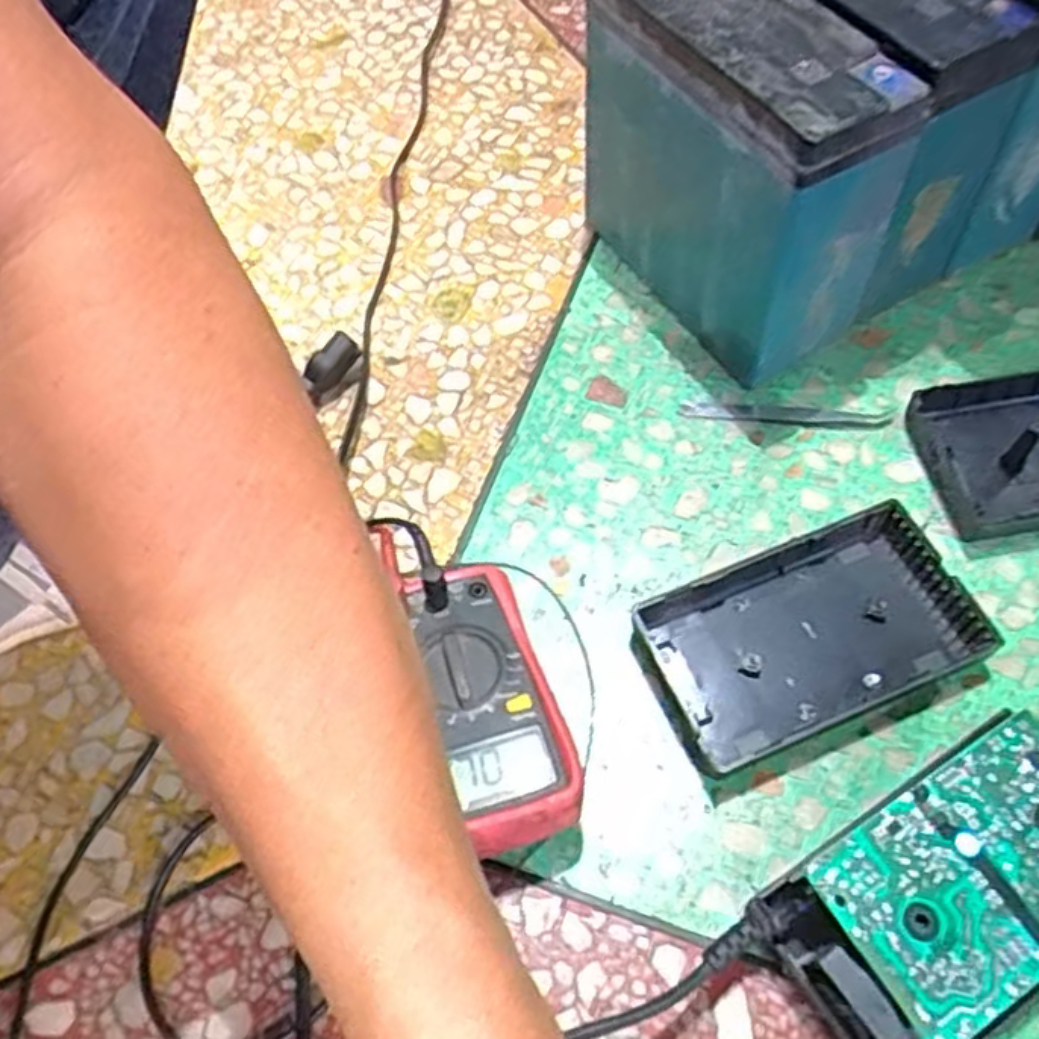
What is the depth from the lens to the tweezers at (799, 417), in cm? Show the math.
Edge pixels: (679, 410), (891, 422)
Physical size parallel to the image plane ~ 12.0 cm
Size in the image = sqrt((891 - 679)**2 + (422 - 410)**2) = 212 px
Focal length ~ 940 px
Depth = focal length * physical size / size in the image = 940 * 12.0 / 212 = 53.2 cm
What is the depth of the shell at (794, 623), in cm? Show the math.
Edge pixels: (659, 704), (953, 576)
Physical size parallel to the image plane ~ 15.5 cm
Size in the image = sqrt((953 - 659)**2 + (704 - 576)**2) = 321 px
Depth = focal length * physical size / size in the image = 940 * 15.5 / 321 = 45.4 cm
